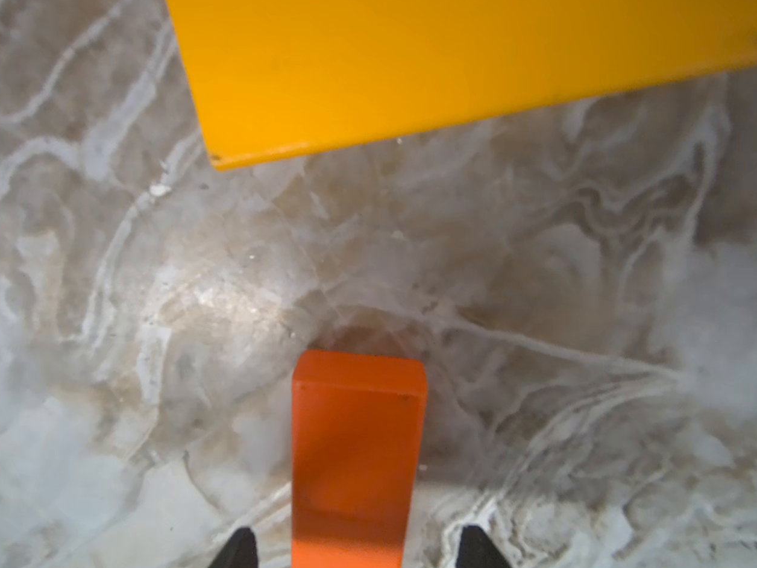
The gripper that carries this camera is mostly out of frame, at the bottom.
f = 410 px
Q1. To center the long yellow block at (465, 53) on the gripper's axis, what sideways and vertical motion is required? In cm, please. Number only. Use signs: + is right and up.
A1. [1.6, 9.4]

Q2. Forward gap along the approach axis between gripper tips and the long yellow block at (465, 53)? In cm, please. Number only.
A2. 1.0

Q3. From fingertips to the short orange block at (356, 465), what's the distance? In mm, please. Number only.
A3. 19

